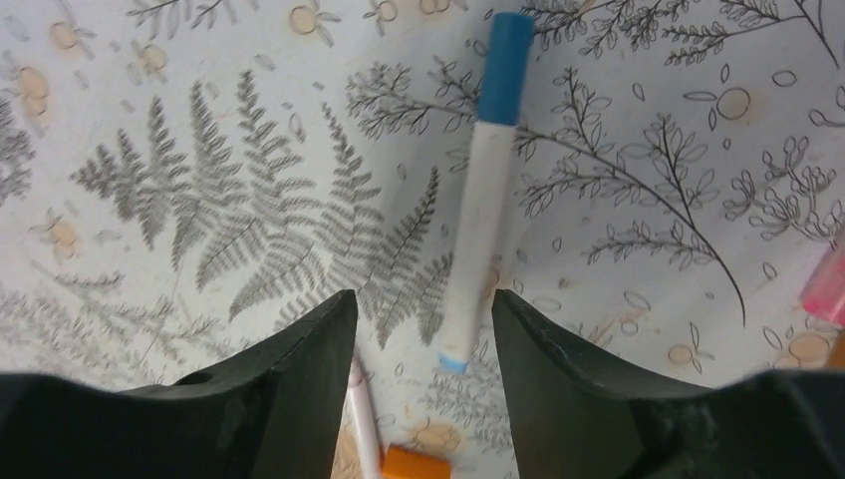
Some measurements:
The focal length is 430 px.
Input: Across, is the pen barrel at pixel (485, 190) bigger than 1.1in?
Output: No
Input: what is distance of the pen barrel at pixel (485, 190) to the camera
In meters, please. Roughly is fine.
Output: 0.14m
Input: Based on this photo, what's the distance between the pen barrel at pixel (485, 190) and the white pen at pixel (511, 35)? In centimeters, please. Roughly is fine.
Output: 5cm
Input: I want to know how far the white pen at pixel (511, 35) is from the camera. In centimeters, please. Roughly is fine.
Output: 12cm
